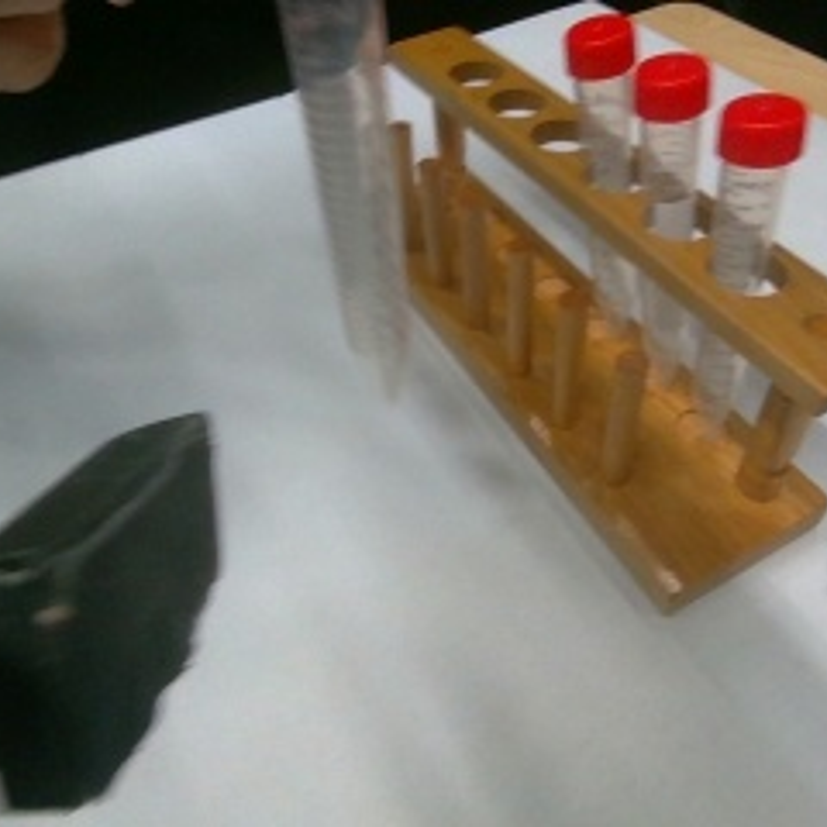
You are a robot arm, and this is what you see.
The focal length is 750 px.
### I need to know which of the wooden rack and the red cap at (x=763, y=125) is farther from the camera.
wooden rack

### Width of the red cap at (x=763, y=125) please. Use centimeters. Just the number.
1.9

